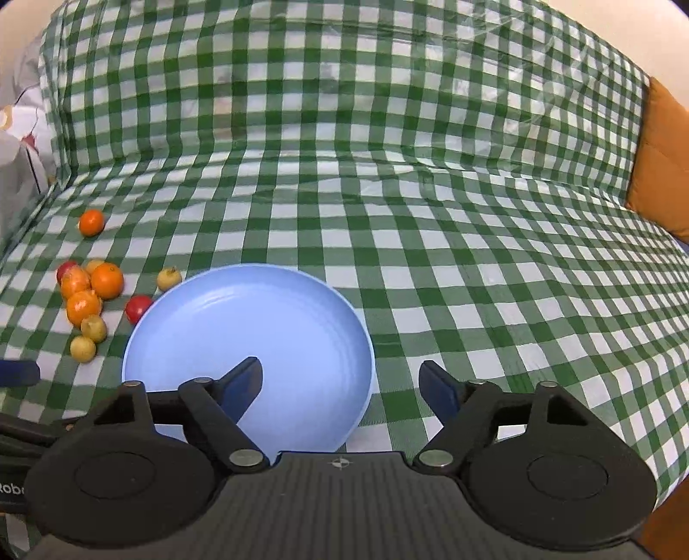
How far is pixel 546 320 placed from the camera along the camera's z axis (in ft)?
1.035

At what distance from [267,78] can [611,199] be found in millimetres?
866

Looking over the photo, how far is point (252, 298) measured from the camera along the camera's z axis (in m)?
0.296

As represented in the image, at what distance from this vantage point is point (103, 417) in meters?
0.062

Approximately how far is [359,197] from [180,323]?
11.69 inches

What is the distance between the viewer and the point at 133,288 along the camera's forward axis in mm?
302

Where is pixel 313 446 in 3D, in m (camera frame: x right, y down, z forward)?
(-0.021, 0.112, 0.207)

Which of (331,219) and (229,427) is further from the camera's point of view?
(331,219)

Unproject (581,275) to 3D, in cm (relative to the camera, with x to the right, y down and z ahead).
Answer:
(35.9, -2.0, 38.7)

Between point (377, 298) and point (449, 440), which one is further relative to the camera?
point (377, 298)

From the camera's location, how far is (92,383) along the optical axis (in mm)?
212

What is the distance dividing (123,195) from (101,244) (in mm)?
123

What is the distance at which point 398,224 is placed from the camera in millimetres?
404

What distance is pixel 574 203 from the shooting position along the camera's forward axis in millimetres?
538

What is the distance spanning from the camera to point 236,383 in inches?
4.11

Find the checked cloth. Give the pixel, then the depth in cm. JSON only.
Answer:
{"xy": [431, 172], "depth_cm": 48.9}

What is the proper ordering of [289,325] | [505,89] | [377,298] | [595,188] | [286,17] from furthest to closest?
[595,188], [505,89], [286,17], [377,298], [289,325]

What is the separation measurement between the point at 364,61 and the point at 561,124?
0.453 metres
